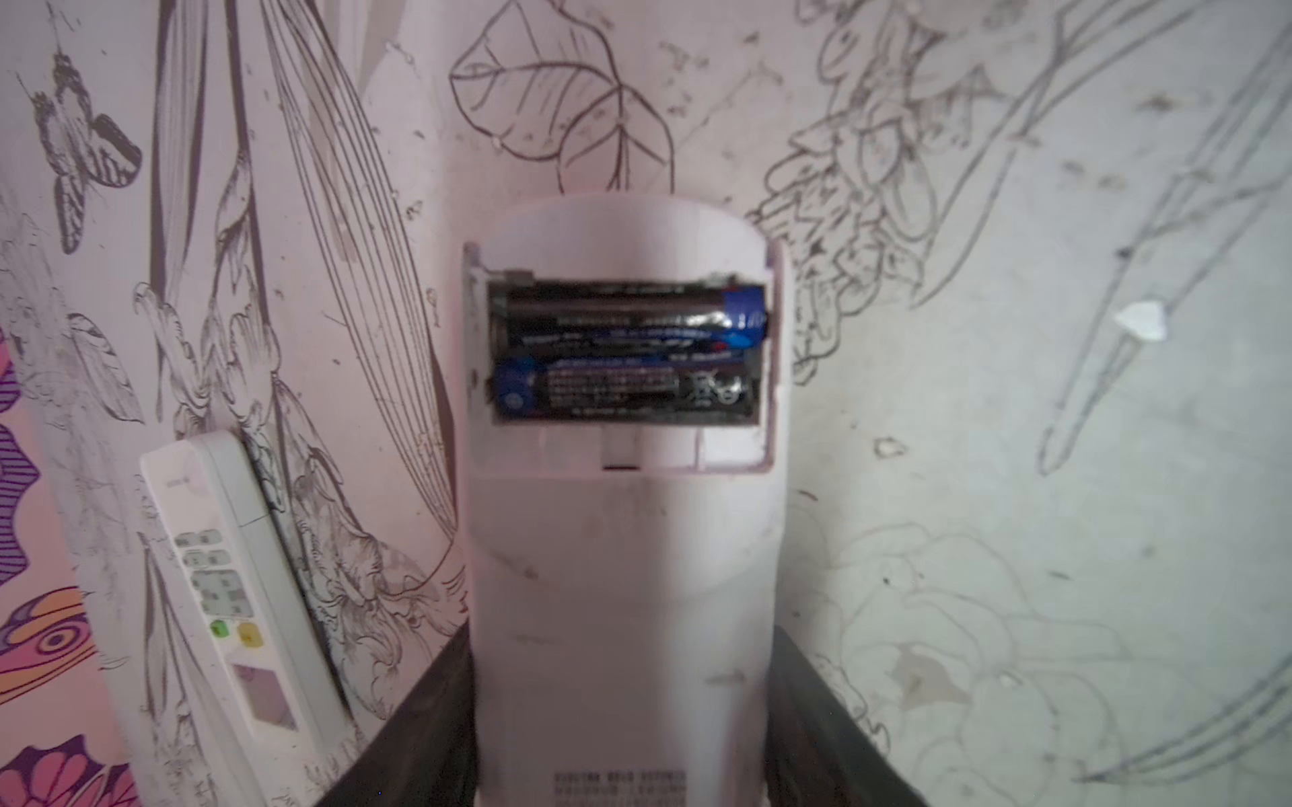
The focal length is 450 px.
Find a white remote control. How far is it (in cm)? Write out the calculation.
Location: (623, 559)
Endpoints: (462, 500), (786, 501)
Apparent span = √((786 − 462)² + (501 − 500)²) = 324 px
True span ≈ 5.4 cm
Depth = focal length × true span / apparent span = 450 × 5.4 / 324 = 7.5 cm
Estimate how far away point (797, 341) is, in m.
0.085
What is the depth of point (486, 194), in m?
0.107
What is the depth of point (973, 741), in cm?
8.8
